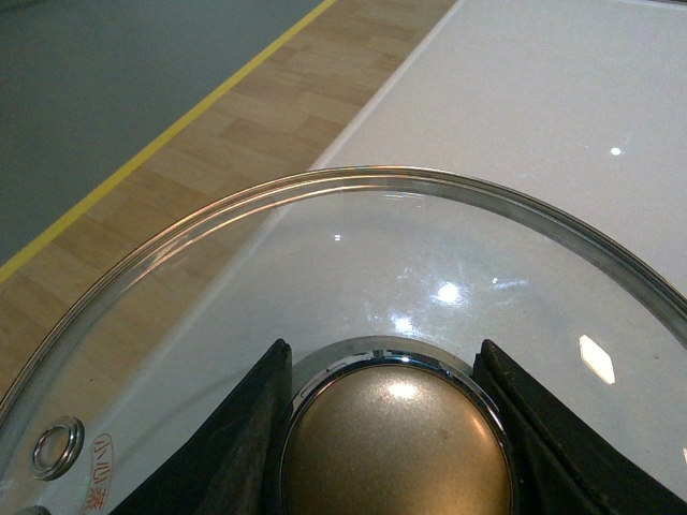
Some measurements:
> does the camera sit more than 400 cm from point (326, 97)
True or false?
false
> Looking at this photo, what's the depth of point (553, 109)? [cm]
Around 32.7 cm.
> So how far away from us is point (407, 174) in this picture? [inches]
Maybe 7.0 in.
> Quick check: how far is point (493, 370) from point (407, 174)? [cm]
Straight line: 10.9 cm.
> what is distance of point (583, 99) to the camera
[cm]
33.2 cm, roughly.
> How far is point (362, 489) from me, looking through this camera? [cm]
I'd say 7.4 cm.
